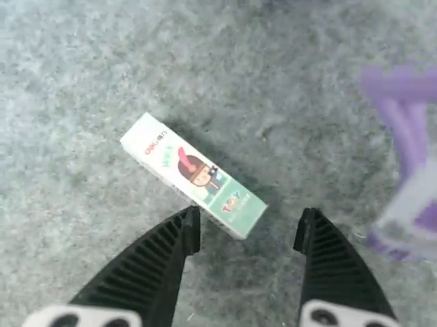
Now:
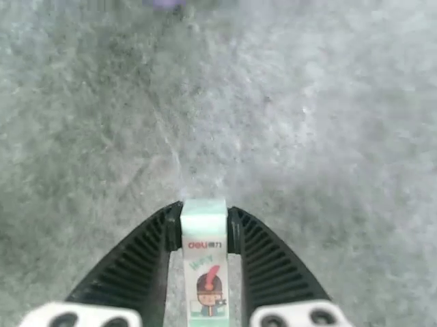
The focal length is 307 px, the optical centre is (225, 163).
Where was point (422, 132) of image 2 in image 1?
out of view
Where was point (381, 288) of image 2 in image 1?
out of view
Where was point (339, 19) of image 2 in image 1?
out of view
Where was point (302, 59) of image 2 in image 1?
out of view
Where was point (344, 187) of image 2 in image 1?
out of view
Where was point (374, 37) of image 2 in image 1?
out of view
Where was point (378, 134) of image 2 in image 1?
out of view
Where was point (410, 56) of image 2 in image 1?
out of view
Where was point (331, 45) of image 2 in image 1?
out of view
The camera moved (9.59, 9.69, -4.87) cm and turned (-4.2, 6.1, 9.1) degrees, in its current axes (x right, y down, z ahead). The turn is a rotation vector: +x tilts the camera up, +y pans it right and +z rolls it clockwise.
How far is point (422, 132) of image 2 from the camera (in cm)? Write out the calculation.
In image 1: out of view, so can't triangulate
Depth ≈ 20.1 cm
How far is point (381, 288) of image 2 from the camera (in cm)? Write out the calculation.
In image 1: out of view, so can't triangulate
Depth ≈ 20.3 cm
